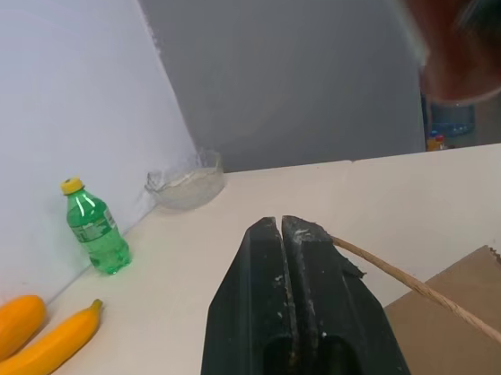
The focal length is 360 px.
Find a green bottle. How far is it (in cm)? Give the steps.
Pixel: (96, 229)
Endpoints: (68, 178), (117, 270)
Apparent size = sqrt((117 - 68)^2 + (270 - 178)^2) = 104 px
Real size: about 16.3 cm
Distance = focal length * real size / apparent size = 360 * 16.3 / 104 = 56.4 cm
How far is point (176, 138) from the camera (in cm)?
84.5
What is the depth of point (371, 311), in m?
0.06
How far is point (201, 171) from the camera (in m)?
0.79
